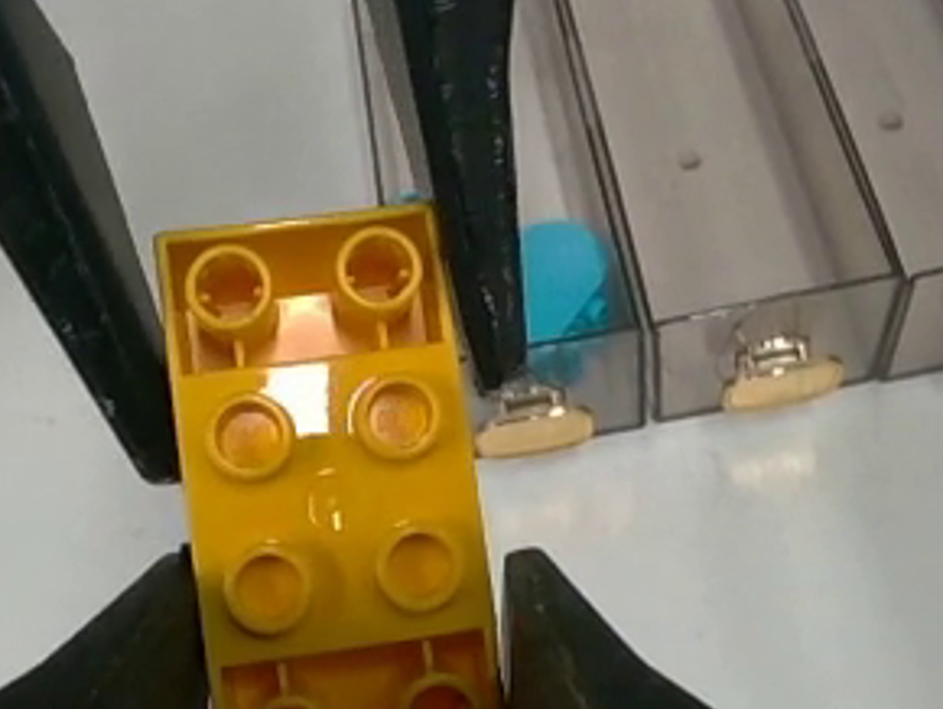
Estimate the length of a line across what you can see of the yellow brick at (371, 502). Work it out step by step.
Physical span ≈ 3.1 cm
Edges: (192, 526), (475, 489)
Apparent span = √((475 − 192)² + (526 − 489)²) = 285 px
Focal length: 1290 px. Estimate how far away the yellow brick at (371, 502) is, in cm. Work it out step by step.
Depth = focal length × physical span ÷ apparent span = 1290 × 3.1 ÷ 285 = 14.0 cm
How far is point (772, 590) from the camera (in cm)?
42.0
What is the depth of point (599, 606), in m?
0.428
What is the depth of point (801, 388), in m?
0.421
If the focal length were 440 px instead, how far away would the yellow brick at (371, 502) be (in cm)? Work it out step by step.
Depth = focal length × physical span ÷ apparent span = 440 × 3.1 ÷ 285 = 4.8 cm
